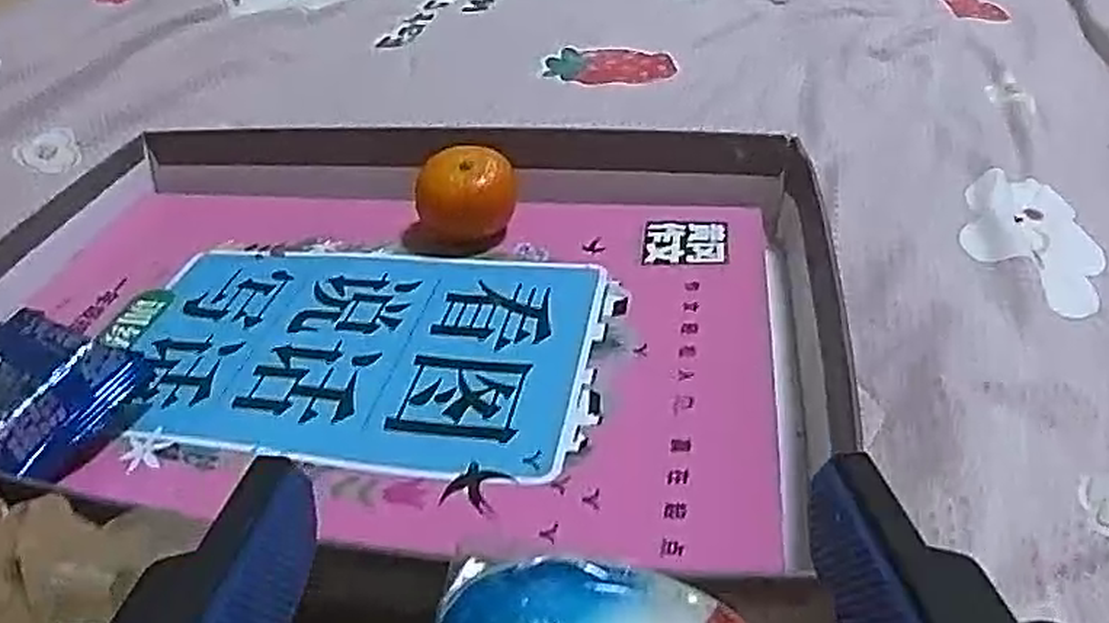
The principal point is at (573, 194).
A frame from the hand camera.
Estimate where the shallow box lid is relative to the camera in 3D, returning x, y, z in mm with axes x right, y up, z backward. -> 72, -28, -238
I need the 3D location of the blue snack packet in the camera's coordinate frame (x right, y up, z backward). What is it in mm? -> -150, -44, -218
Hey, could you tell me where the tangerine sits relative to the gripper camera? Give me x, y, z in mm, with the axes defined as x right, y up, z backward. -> -39, 15, -326
